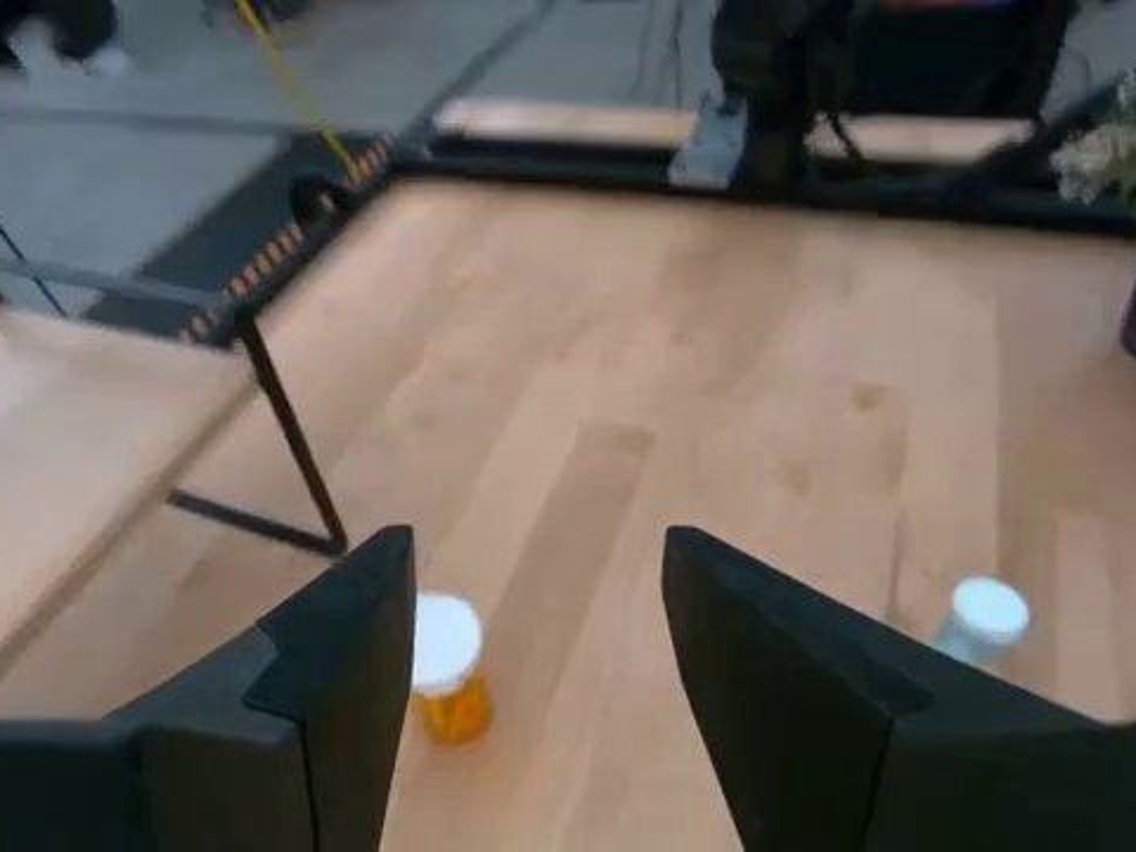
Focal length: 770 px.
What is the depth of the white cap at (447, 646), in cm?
33.3
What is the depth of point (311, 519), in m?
0.48
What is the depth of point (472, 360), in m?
0.57
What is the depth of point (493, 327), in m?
0.59
